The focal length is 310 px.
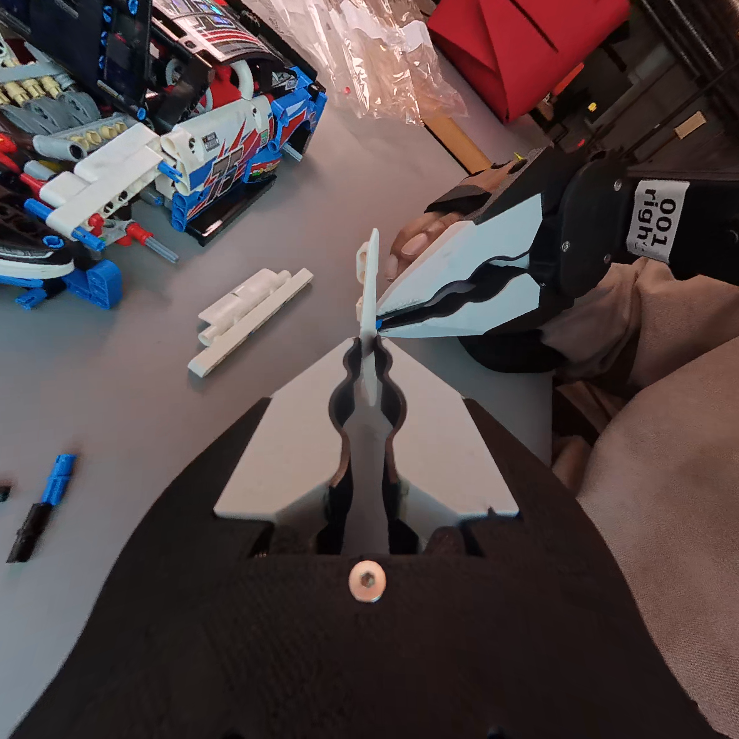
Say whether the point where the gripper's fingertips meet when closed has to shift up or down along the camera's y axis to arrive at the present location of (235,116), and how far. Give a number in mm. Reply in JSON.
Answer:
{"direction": "up", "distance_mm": 127}

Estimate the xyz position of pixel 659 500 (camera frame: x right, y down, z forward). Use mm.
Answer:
(185, 83, 198)

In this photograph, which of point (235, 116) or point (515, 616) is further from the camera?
point (235, 116)

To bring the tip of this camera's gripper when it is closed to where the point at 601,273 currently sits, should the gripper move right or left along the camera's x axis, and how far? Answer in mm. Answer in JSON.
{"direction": "right", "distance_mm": 144}

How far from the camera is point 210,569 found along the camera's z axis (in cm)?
5.5

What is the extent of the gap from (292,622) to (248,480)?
32 millimetres

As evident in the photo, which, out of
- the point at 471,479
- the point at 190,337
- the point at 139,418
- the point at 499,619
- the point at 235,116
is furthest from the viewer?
the point at 235,116

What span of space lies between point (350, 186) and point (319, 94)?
0.235ft

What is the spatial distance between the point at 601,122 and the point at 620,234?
6.852 metres

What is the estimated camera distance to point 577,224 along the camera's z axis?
0.552 feet

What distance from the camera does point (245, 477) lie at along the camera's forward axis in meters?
0.071

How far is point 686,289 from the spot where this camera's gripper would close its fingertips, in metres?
0.329

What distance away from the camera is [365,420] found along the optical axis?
18.7 centimetres

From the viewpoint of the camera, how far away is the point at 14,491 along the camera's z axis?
0.326ft

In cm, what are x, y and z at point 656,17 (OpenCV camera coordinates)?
(375.0, -459.8, 404.6)

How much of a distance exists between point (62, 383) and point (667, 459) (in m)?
0.339

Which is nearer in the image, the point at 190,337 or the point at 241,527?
the point at 241,527

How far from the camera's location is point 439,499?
0.219 ft

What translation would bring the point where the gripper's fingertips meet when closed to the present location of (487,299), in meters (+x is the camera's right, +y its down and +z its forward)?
(0.064, -0.024, 0.016)

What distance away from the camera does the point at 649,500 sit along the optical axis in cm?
20.0

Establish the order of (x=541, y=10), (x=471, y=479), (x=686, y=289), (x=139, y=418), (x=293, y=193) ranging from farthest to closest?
(x=541, y=10)
(x=686, y=289)
(x=293, y=193)
(x=139, y=418)
(x=471, y=479)

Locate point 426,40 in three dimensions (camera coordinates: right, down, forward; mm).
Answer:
(85, -489, 460)

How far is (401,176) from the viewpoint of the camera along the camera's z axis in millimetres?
378

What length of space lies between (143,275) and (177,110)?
7.7 centimetres

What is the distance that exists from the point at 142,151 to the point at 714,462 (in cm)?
35.4

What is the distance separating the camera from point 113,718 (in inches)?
1.48

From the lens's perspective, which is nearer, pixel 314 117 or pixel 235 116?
pixel 235 116
